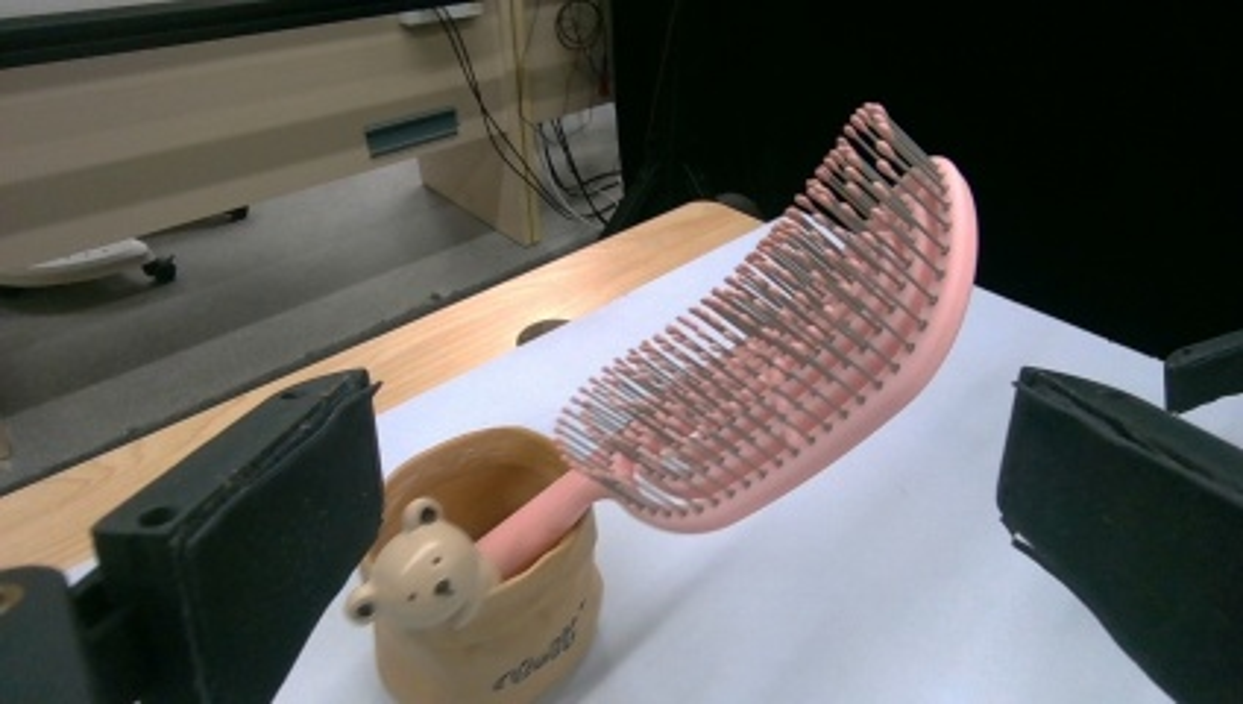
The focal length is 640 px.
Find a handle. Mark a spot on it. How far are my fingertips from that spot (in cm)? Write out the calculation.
Where the fingertips would meet: pixel (676, 394), depth ≈ 11.4 cm
Handle: pixel (540, 520), depth ≈ 20.2 cm
Forward = object depth - fingertip depth = 20.2 - 11.4 = 8.8 cm
Right of the fingertips ≈ -3.6 cm
Down from the fingertips ≈ 4.6 cm
Total distance = √(forward² + right² + down²) = √(8.8² + (-3.6)² + 4.6²) = 10.6 cm
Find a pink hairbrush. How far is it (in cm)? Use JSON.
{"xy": [731, 406], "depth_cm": 15.8}
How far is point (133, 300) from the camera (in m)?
1.54
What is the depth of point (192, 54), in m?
1.06
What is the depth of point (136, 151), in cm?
107.2
